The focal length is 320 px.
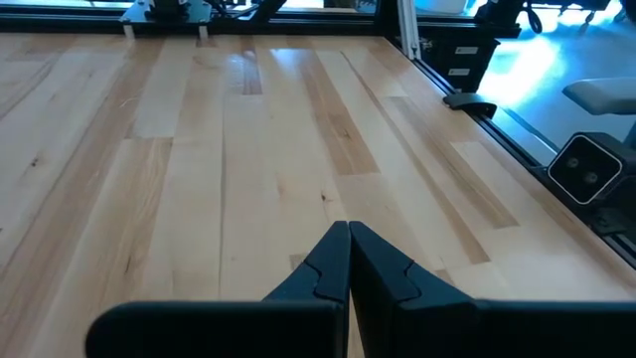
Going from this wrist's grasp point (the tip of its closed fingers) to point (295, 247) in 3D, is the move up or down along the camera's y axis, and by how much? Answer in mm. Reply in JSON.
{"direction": "down", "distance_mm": 25}

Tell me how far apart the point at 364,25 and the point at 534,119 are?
204.5 centimetres

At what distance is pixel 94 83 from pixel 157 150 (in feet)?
0.574

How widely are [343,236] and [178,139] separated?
261mm

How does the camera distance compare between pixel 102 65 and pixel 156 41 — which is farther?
pixel 156 41

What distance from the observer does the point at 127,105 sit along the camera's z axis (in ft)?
1.132

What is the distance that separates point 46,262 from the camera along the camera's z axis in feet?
0.644

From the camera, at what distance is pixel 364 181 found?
0.909 ft

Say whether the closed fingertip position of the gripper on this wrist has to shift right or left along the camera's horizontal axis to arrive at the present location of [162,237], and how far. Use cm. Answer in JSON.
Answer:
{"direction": "left", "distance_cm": 11.7}

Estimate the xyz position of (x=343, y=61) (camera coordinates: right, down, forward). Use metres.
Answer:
(0.035, -0.185, 0.491)

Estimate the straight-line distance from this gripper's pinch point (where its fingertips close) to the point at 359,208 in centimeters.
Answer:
14.4

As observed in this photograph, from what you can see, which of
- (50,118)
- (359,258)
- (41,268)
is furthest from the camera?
(50,118)

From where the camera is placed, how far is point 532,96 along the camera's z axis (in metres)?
2.373

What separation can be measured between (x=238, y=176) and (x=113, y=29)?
1.393ft

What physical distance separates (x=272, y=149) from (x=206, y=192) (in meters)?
0.077

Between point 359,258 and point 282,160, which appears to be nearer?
point 359,258

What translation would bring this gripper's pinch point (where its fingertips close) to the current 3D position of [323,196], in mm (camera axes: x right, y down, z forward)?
(-7, -8, 150)

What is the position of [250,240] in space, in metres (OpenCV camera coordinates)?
(-0.048, 0.040, 0.221)

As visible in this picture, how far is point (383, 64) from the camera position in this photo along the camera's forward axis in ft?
1.627

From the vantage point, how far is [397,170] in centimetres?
29.2

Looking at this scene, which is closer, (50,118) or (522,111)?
(50,118)

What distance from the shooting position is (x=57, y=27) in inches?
19.31

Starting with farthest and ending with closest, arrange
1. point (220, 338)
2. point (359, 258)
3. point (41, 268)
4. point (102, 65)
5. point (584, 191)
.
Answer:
point (102, 65) → point (584, 191) → point (41, 268) → point (359, 258) → point (220, 338)

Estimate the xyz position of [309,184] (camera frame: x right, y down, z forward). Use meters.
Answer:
(-0.009, 0.002, 0.269)

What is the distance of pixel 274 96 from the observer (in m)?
0.385

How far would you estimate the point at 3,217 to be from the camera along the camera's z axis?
0.221 m

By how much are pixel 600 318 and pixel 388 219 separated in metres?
0.211
